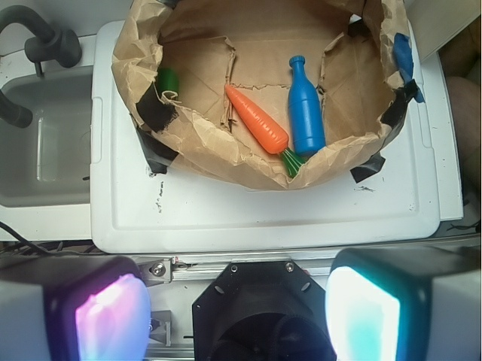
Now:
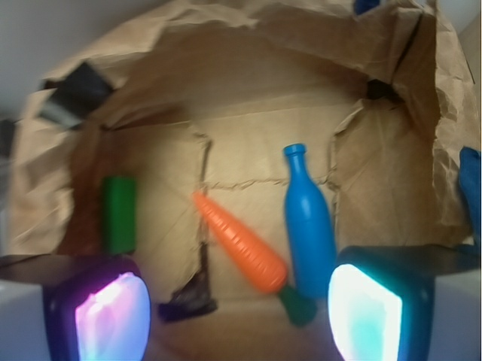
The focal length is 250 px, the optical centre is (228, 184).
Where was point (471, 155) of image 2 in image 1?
[399, 36]
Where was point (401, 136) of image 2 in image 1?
[369, 61]
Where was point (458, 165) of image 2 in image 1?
[392, 42]
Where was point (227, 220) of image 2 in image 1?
[249, 103]
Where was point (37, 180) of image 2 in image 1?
[141, 36]
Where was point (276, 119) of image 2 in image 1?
[284, 45]
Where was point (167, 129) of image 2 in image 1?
[205, 45]
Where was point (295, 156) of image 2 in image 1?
[297, 63]
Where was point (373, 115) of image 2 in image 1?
[351, 47]
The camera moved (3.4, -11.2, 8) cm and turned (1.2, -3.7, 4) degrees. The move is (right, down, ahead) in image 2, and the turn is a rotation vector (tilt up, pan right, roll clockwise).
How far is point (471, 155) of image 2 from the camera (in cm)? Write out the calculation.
In image 1: (399, 36)
Lens distortion: too large to triangulate
Depth: about 9.8 cm
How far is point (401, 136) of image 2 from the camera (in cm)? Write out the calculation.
In image 1: (369, 61)
Lens distortion: too large to triangulate
Depth: about 18.9 cm
